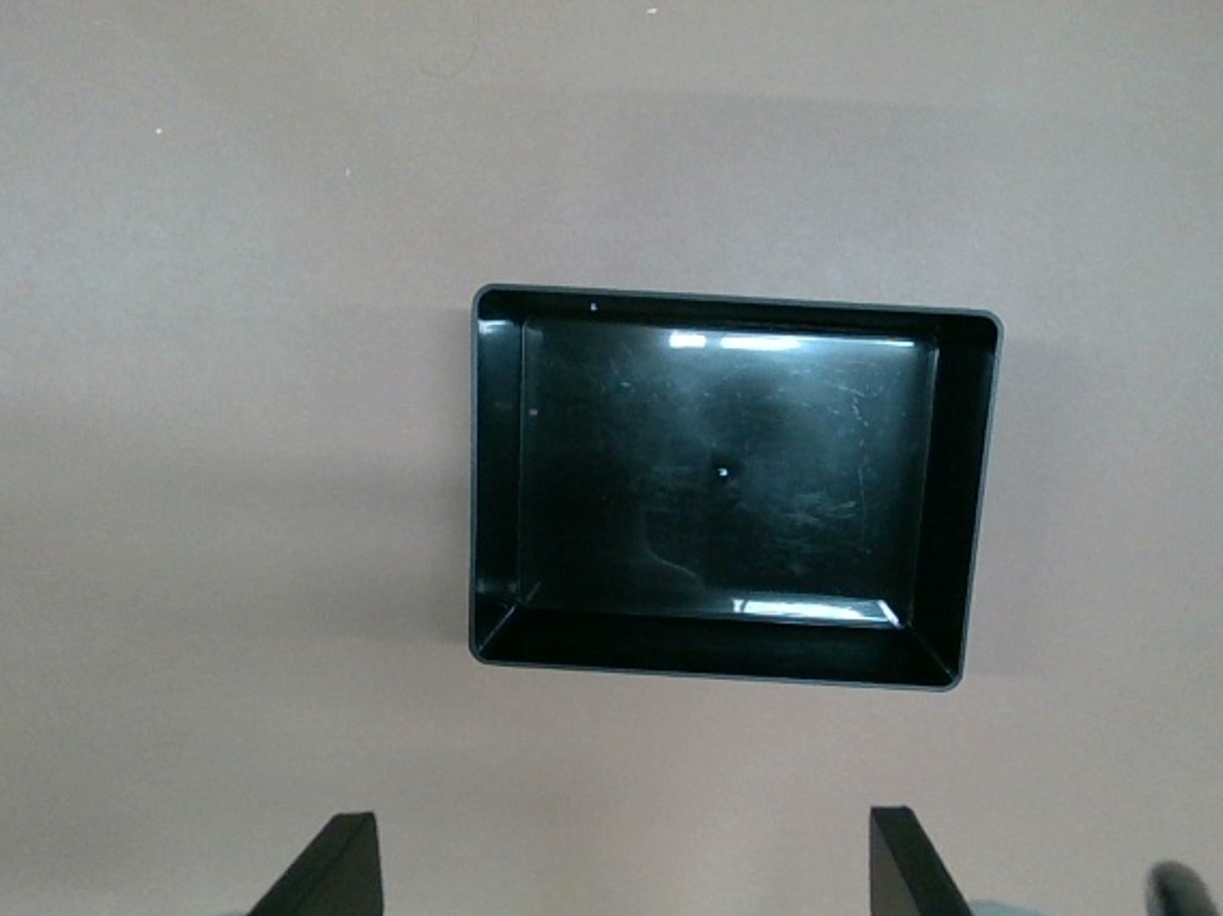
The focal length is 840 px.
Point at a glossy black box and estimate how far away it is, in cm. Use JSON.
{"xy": [729, 484], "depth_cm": 61.5}
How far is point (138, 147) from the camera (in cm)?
58.5
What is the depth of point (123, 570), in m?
0.640
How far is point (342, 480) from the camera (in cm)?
62.3
